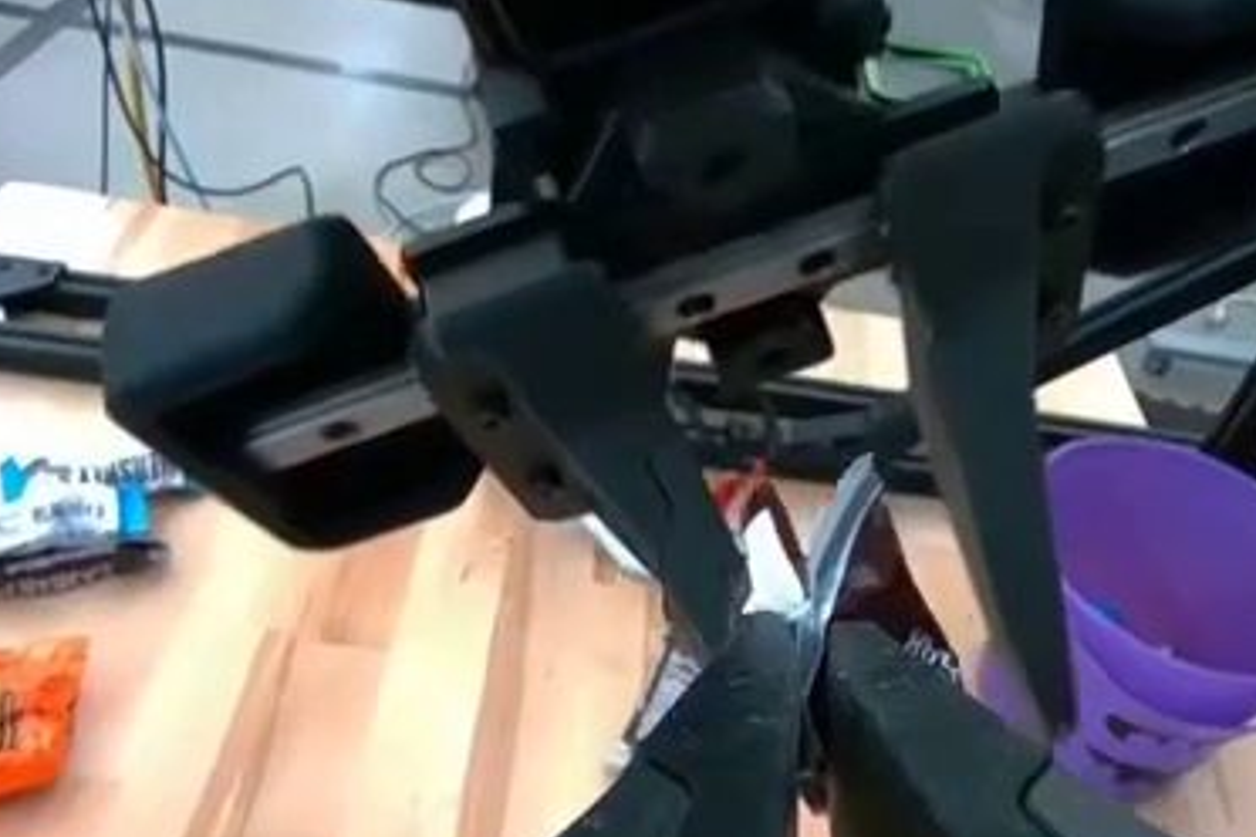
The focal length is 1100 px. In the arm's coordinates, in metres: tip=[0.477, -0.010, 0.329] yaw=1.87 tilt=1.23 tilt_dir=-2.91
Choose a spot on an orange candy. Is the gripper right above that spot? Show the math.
Orange candy: at (8, 700)
Going straight down, the gripper lands: below the picture
Error right in the picture ≈ -0.239 m
Error up in the picture ≈ 0.199 m
Picture right, in the arm's axes = (cos(yaw), sin(yaw)) = (cos(1.87), sin(1.87)) = (-0.295, 0.956)
Picture up, in the arm's axes = (-sin(yaw), cos(yaw)) = (-0.956, -0.295)
Move = error right * picture right + error up * picture up = -0.239 * (-0.295, 0.956) + 0.199 * (-0.956, -0.295) = (-0.120, -0.287) m
Target = tip + move = (0.477, -0.010) + (-0.120, -0.287) = (0.357, -0.297) m
Length of the move = sqrt((-0.120)^2 + (-0.287)^2) = 0.311 m
Lined up (within 0.02 m)? 0.311 >= 0.02, so no
